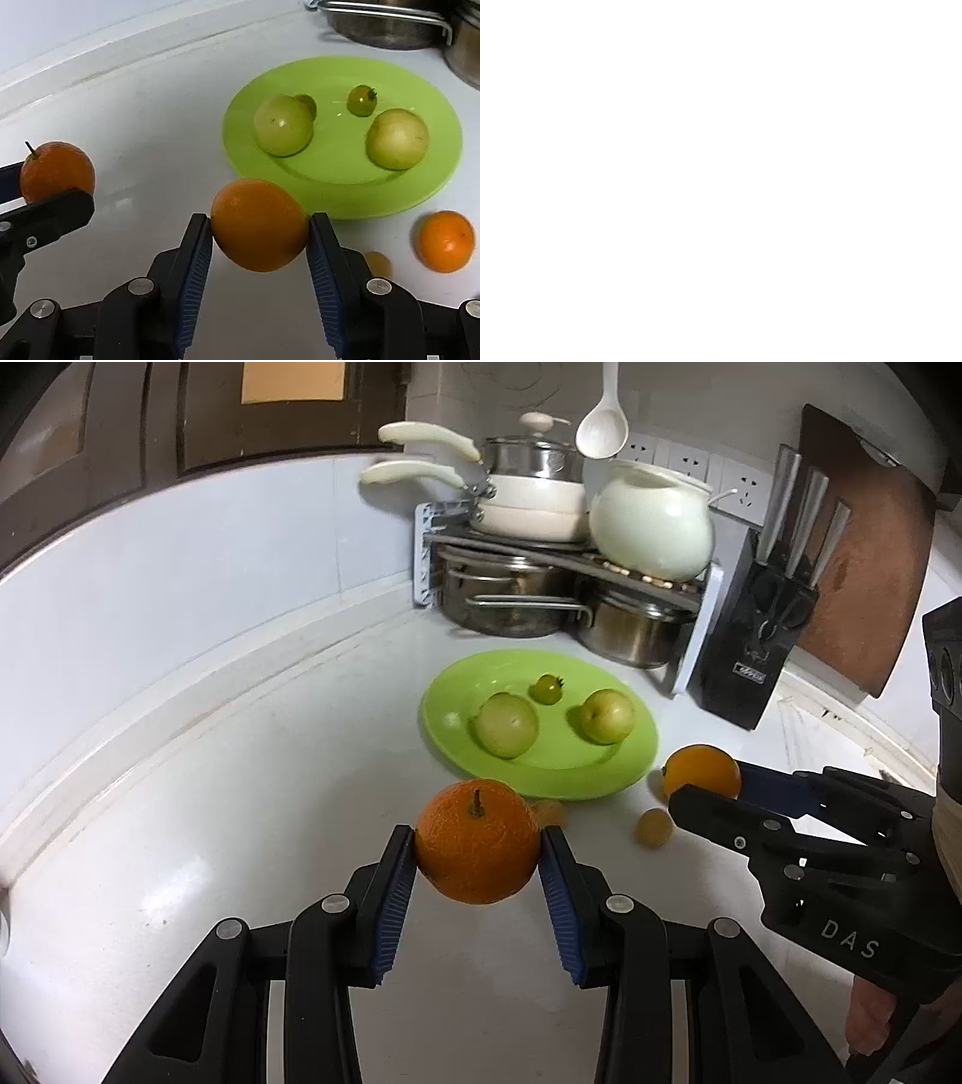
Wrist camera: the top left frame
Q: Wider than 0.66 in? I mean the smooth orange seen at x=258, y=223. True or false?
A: true
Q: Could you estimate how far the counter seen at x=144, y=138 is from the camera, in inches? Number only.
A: 13.4
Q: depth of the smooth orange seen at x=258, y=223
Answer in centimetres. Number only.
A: 10.8
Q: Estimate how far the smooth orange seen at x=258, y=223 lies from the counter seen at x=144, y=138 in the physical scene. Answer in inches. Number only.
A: 10.3
